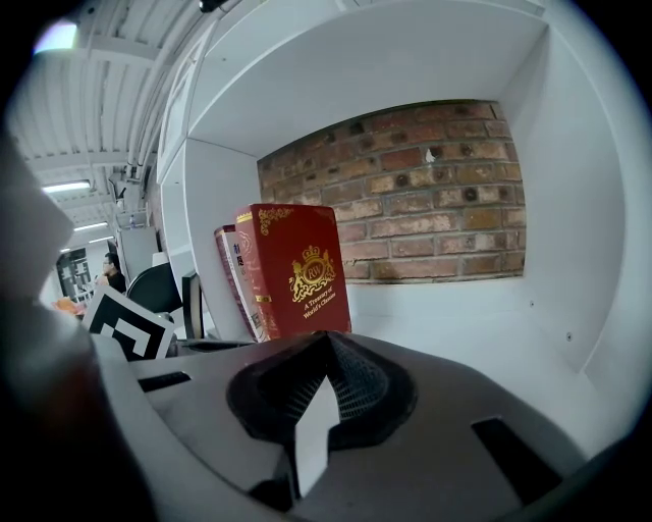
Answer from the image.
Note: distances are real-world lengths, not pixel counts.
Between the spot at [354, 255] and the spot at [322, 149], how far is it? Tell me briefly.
34.2 cm
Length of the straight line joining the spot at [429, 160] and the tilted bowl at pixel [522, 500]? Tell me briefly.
I can't see the tilted bowl here.
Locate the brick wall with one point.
[428, 193]
